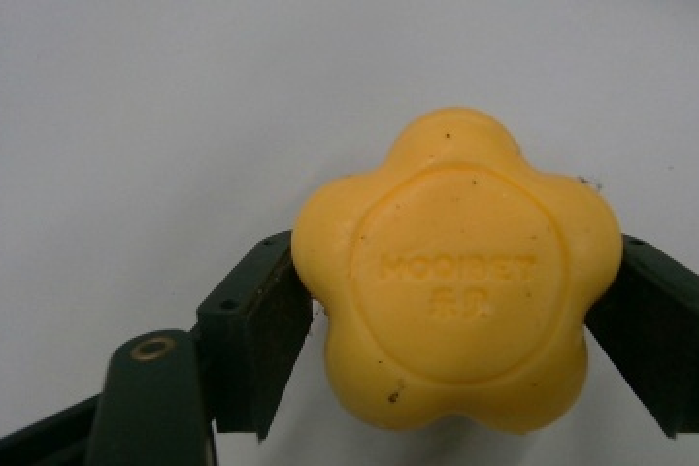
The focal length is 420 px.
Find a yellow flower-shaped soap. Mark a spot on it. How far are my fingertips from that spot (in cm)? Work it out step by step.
Where the fingertips would meet: at (438, 261), depth ~ 11.4 cm
Yellow flower-shaped soap: at (457, 247), depth ~ 6.9 cm
Forward = object depth - fingertip depth = 6.9 - 11.4 = -4.5 cm
Right of the fingertips ~ -0.1 cm
Down from the fingertips ~ -0.5 cm
Total distance = sqrt(forward**2 + right**2 + down**2) = sqrt((-4.5)**2 + (-0.1)**2 + (-0.5)**2) = 4.5 cm
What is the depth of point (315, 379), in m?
0.12
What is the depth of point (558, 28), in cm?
14.6
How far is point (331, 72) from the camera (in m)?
0.15
